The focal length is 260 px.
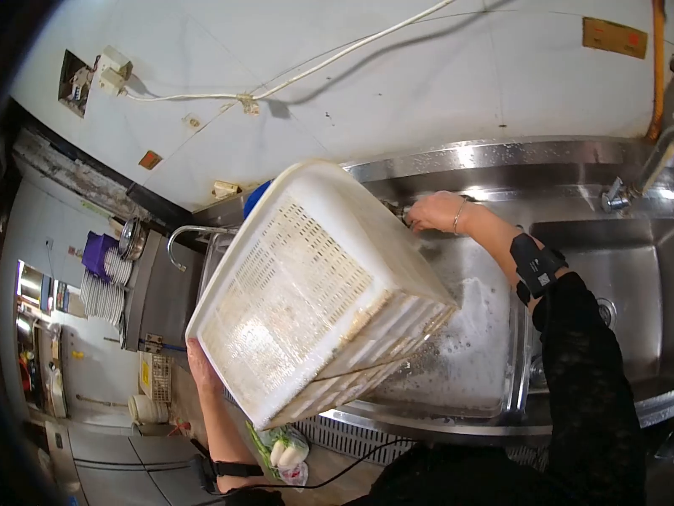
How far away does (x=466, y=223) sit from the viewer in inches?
14.66

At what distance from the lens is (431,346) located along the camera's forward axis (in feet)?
1.88

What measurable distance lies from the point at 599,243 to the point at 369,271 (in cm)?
80.4

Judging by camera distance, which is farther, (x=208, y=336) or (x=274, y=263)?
(x=208, y=336)

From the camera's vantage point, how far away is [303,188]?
0.32 m

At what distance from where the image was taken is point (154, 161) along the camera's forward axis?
0.70 metres

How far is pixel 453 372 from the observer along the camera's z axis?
519mm

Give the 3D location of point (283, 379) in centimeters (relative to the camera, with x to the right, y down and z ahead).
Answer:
(-7.1, 15.8, 29.6)

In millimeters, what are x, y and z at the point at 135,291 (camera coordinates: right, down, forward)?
(-867, 160, 850)

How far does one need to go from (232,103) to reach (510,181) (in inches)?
28.03

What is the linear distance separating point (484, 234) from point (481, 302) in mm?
289

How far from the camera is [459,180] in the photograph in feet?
1.92

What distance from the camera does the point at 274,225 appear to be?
331mm

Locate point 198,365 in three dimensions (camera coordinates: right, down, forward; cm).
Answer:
(-26.7, 20.6, 40.5)

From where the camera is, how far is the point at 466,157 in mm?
432

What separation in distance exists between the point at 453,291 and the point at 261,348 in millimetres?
472

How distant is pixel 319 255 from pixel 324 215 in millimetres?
47

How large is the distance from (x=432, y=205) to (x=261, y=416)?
0.43 meters

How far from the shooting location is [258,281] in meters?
0.33
